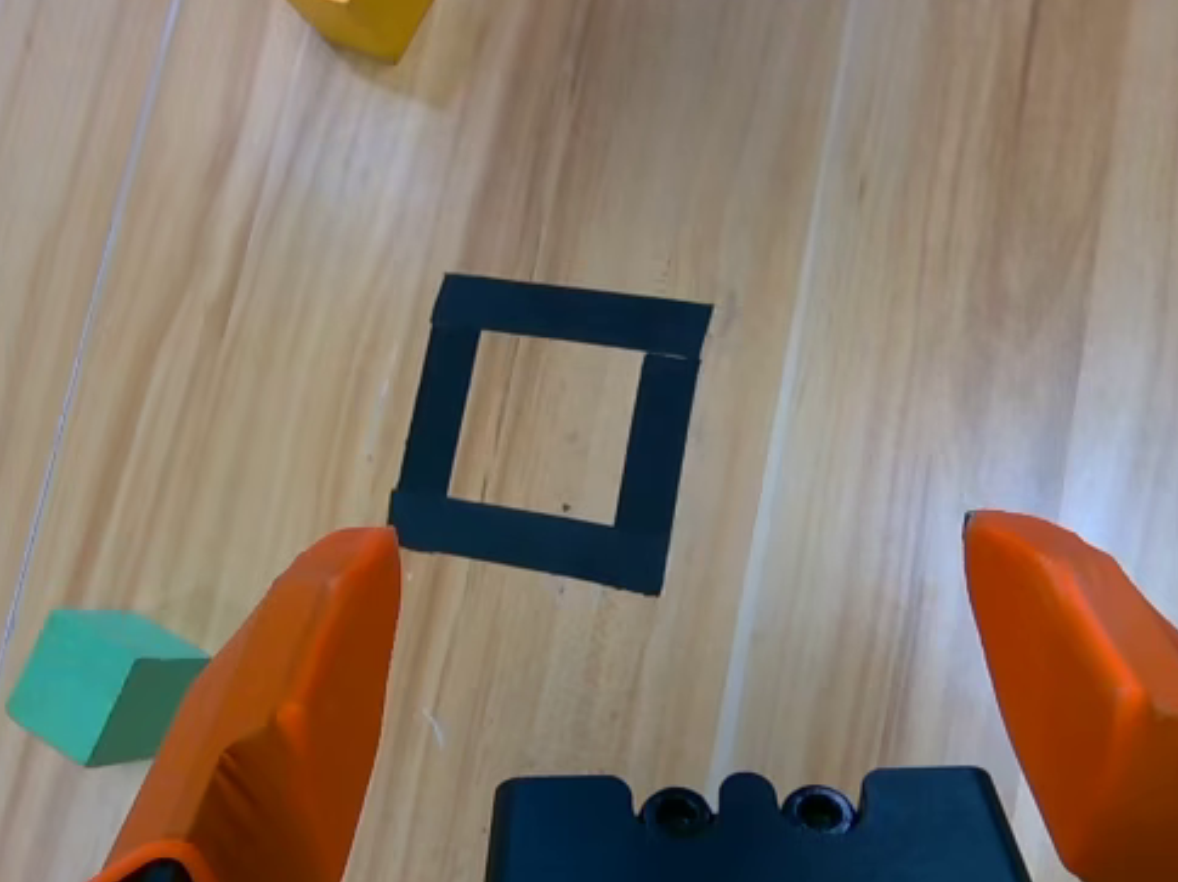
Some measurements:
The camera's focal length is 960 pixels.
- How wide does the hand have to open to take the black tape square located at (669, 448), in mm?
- 100 millimeters
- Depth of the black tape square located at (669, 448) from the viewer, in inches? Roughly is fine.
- 13 inches
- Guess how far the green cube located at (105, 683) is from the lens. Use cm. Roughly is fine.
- 32 centimeters
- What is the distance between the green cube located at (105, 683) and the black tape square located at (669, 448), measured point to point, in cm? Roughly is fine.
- 20 centimeters
